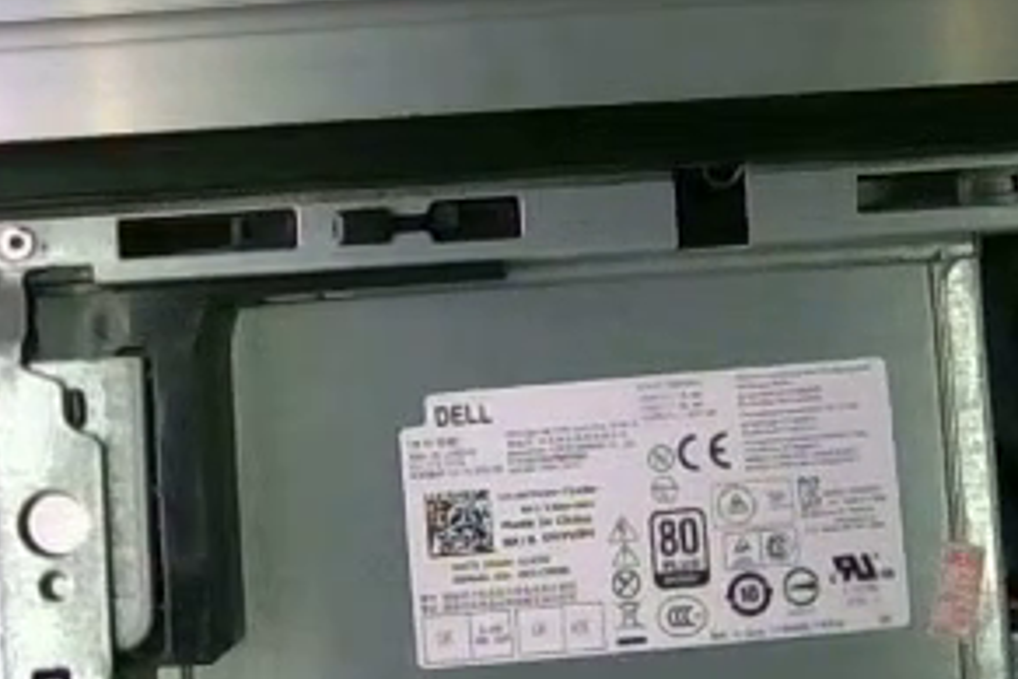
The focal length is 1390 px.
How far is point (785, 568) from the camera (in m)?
0.217
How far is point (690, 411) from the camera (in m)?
0.218
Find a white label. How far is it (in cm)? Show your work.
Location: (701, 505)
Opposite edges: (410, 535), (898, 492)
Size in the image = √((898 − 410)² + (535 − 492)²) = 490 px
Actual size ≈ 7.7 cm
Depth = focal length × actual size / size in the image = 1390 × 7.7 / 490 = 21.8 cm
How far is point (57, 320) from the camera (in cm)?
20.6
